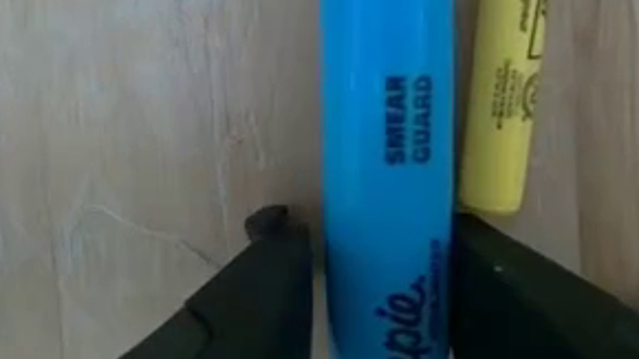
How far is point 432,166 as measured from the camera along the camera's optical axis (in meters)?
0.09

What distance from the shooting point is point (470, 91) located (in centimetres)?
9.3

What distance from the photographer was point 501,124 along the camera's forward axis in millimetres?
89

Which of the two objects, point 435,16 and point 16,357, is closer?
point 435,16

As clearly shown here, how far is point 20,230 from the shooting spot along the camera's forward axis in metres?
0.10

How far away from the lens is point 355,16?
0.08 m

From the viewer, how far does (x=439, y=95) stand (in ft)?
0.28

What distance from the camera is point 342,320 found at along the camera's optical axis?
0.303 feet

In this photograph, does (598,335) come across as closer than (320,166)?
Yes

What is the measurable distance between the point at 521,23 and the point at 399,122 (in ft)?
0.07

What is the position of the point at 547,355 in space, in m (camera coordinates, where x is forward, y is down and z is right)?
(0.072, 0.017, 0.022)

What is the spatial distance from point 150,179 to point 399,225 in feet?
0.12

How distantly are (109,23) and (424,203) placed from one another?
49 mm

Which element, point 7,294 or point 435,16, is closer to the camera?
point 435,16

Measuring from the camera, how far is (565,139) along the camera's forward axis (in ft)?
0.32

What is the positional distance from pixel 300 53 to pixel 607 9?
0.04 m

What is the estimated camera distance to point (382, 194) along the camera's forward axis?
0.09 metres

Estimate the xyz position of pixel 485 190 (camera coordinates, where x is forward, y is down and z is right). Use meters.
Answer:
(0.094, 0.001, 0.022)

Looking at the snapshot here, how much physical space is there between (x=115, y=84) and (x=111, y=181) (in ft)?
0.04

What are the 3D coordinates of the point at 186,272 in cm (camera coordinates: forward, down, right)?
(10.4, 1.3, -1.9)

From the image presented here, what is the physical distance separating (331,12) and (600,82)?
0.124 feet
